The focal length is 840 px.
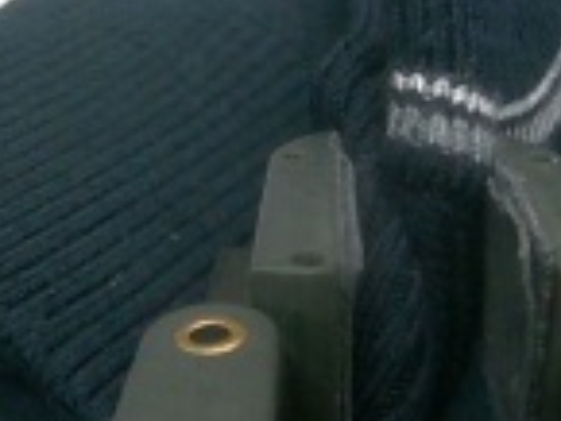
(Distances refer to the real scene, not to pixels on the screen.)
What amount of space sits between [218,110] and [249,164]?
0.014 metres

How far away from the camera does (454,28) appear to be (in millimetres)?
133

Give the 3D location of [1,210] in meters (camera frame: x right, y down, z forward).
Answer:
(-0.038, 0.000, 0.119)

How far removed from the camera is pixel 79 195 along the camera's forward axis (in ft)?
0.410

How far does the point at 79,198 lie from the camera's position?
124 millimetres

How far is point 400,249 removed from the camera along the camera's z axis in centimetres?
10.4

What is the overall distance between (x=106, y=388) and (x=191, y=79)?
66 millimetres

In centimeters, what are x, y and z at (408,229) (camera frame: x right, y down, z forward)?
(1.7, 0.2, 10.8)

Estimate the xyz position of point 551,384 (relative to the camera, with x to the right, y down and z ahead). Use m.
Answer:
(0.027, 0.017, 0.081)

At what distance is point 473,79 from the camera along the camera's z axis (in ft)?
0.420

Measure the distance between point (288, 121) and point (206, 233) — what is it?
0.101 ft

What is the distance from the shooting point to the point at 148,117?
0.142 meters

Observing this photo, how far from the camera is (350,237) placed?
0.088 m

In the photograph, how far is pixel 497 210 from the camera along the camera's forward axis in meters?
0.097

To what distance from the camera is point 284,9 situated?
16.6cm

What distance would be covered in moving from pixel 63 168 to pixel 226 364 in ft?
0.224
